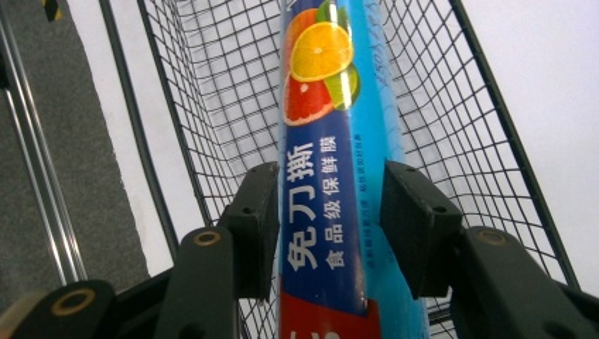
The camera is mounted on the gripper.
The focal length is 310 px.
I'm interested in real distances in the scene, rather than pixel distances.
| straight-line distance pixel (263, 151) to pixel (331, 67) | 113 millimetres. |
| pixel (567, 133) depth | 202 millimetres. |
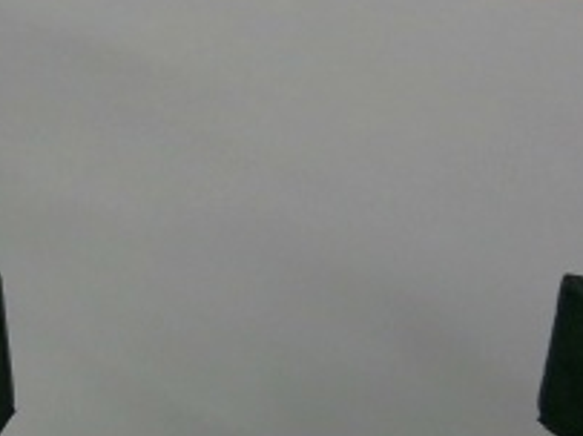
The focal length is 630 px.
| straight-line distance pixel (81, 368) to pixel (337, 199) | 101 millimetres. |
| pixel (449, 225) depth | 213 millimetres. |
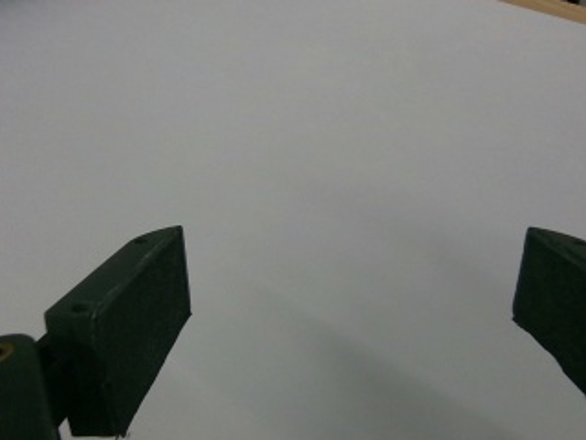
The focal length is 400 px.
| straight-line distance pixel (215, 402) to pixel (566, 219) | 174 millimetres. |
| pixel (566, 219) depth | 182 millimetres. |
